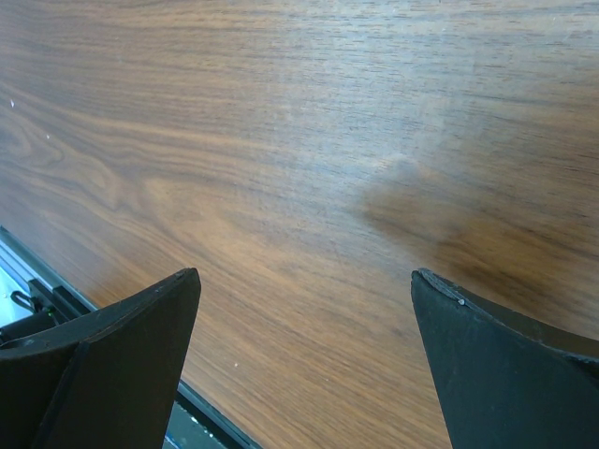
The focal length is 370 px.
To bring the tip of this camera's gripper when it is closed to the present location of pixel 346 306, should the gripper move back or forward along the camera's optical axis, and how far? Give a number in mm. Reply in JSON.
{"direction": "forward", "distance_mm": 53}

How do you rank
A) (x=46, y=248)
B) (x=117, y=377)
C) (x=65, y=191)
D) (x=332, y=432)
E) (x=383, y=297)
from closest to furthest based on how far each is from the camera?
(x=117, y=377), (x=383, y=297), (x=332, y=432), (x=65, y=191), (x=46, y=248)

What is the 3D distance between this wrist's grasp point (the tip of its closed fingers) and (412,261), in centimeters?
5.4

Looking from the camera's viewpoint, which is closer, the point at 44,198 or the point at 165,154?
the point at 165,154

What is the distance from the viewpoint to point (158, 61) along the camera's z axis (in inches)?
9.39

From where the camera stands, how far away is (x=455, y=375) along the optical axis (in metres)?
0.106

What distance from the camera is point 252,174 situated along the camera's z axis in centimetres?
21.6

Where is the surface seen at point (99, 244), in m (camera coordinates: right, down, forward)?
(-0.216, 0.015, 0.381)

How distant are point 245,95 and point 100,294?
334 mm

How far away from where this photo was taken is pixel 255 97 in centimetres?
19.8

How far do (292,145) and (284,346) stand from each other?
0.436ft

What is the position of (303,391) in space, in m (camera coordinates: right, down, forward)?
(-0.002, 0.109, 0.247)

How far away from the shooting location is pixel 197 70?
21.9 centimetres

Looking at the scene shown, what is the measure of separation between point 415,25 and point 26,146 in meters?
0.473

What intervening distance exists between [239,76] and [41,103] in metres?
0.289

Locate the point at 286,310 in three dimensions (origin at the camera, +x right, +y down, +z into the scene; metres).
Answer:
(-0.013, 0.050, 0.233)

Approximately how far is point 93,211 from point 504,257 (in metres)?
0.369

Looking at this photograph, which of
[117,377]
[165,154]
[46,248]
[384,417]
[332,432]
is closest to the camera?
[117,377]

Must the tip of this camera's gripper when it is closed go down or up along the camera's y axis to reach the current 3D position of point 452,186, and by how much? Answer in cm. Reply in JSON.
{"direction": "up", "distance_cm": 3.6}

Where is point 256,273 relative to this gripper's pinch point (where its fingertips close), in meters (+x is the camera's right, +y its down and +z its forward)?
(-0.031, 0.010, 0.091)

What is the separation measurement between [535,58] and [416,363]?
142mm

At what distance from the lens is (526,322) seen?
8.9 cm

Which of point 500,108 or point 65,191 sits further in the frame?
point 65,191

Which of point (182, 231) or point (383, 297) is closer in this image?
point (383, 297)

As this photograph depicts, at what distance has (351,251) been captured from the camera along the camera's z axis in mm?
189

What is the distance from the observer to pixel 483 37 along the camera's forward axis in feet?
0.420

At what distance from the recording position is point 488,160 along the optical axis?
13.8 cm
